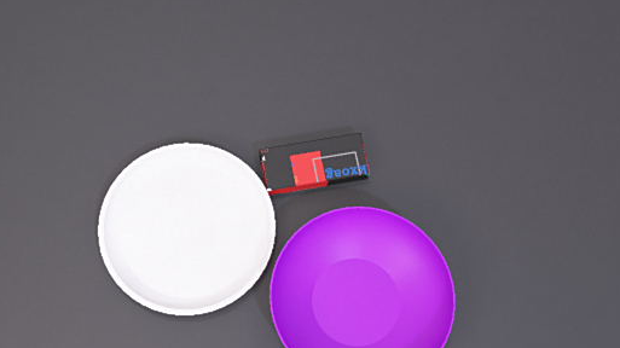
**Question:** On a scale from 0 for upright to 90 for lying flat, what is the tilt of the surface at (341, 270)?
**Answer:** 90°

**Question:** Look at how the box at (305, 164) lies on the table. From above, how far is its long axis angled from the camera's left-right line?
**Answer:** 11°

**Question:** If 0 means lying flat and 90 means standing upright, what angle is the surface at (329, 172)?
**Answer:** 1°

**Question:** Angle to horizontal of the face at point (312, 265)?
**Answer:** 29°

